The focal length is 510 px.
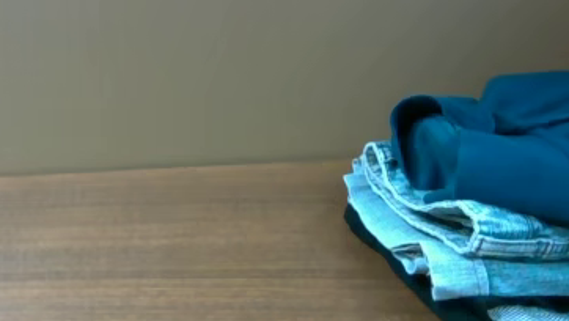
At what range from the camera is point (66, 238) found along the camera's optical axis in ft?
1.626

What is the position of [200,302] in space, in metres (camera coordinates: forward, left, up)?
(0.397, 0.067, -0.113)

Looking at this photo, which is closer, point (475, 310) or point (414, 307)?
point (475, 310)

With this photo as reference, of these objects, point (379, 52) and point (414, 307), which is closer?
point (414, 307)

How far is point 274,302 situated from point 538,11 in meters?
0.418

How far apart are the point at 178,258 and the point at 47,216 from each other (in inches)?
7.35

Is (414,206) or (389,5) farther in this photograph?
(389,5)

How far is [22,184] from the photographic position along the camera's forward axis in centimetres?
62.2

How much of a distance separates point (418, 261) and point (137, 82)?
389 mm

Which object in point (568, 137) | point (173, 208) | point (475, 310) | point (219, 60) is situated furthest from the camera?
point (219, 60)

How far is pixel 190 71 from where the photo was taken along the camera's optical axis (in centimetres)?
58.9

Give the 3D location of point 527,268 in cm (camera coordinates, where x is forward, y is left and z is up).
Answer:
(33.2, -15.2, -6.8)

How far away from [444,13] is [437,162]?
0.767 feet

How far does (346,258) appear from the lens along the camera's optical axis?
1.454 feet

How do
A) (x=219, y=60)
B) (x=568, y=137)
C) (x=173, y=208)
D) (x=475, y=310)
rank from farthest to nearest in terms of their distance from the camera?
(x=219, y=60), (x=173, y=208), (x=568, y=137), (x=475, y=310)

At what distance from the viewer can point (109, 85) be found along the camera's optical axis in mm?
596

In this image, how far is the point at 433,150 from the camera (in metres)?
0.400

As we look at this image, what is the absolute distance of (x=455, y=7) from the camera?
0.559 metres

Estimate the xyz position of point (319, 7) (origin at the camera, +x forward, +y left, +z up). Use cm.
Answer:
(55.9, -3.7, 16.4)

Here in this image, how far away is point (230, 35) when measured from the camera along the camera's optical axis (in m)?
0.571

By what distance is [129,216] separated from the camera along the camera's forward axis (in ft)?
1.738

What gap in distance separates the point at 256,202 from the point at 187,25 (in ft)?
0.690

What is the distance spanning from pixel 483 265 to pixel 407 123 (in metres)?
0.134
